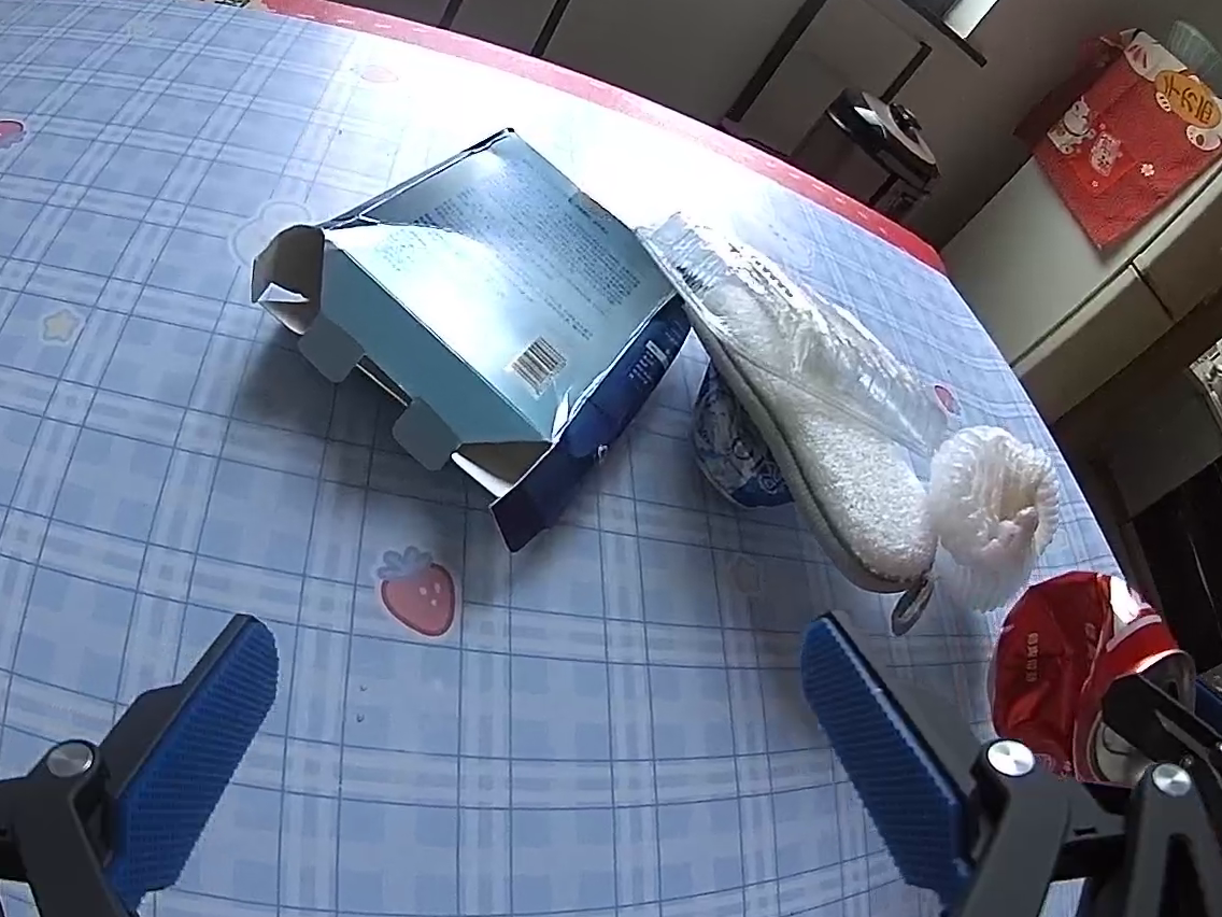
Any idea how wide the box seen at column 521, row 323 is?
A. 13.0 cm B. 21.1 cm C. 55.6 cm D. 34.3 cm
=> A
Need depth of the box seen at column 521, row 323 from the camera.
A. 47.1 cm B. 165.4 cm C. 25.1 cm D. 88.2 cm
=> C
